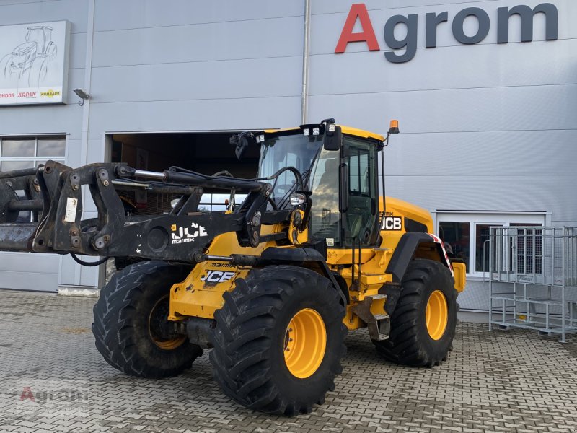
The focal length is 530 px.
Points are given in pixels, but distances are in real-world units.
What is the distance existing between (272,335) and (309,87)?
7686 millimetres

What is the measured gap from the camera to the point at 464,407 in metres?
4.82

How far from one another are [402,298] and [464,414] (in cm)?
178

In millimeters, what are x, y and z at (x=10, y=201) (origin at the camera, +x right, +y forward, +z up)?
(-2059, 3912, 109)

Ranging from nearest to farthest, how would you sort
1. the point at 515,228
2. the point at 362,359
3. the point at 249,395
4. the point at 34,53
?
the point at 249,395
the point at 362,359
the point at 515,228
the point at 34,53

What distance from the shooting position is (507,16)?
385 inches

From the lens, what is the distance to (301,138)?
577 centimetres

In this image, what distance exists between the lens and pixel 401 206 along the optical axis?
7.21m

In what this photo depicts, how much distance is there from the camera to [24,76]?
41.5 feet

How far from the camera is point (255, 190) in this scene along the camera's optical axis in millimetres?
4918

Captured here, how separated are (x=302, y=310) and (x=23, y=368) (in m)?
3.64

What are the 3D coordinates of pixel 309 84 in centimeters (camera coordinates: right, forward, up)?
(44, 1087, 272)

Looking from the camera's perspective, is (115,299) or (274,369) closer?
(274,369)

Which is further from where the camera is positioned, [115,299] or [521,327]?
[521,327]

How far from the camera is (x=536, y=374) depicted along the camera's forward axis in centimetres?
611

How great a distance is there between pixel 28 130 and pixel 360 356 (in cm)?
1019

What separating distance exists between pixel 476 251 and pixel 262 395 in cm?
713

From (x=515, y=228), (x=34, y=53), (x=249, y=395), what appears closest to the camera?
(x=249, y=395)

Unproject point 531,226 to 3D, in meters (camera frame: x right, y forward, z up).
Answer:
(4.43, 9.64, -0.18)

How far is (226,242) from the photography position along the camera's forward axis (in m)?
5.39

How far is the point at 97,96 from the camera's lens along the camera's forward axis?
12266mm

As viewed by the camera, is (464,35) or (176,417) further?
(464,35)

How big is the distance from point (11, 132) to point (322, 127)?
10370 mm
